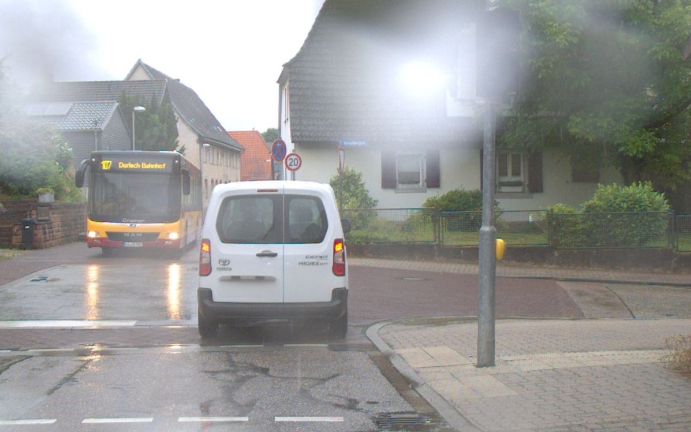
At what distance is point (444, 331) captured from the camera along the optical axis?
1143 centimetres

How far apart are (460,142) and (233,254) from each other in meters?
23.1

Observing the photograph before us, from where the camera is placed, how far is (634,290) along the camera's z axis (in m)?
17.6

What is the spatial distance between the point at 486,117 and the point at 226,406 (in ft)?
73.1

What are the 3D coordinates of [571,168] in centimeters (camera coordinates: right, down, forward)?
(796, -162, 3348)

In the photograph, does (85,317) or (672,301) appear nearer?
(85,317)

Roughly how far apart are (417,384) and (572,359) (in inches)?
67.0

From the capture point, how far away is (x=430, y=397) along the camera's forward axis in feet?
25.4

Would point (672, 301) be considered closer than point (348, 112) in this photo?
Yes

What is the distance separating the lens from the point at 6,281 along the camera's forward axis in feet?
55.0

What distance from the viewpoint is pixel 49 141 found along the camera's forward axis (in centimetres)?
3625

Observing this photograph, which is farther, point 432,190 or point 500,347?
point 432,190

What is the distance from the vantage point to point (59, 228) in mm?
31709

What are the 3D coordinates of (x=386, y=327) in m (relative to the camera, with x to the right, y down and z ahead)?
(0.51, 1.35, 11.94)

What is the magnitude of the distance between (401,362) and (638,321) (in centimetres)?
522

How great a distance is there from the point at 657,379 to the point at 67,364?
542 centimetres

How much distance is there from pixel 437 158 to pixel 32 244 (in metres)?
14.0

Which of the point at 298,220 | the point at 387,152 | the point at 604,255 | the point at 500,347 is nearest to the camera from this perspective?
the point at 500,347

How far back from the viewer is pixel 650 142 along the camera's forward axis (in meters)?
26.6

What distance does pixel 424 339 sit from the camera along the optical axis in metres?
10.6

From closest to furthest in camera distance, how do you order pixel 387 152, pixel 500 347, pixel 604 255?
pixel 500 347
pixel 604 255
pixel 387 152

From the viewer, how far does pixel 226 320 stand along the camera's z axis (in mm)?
10495

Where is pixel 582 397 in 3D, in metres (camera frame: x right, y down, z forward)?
(1.80, 1.32, 7.24)
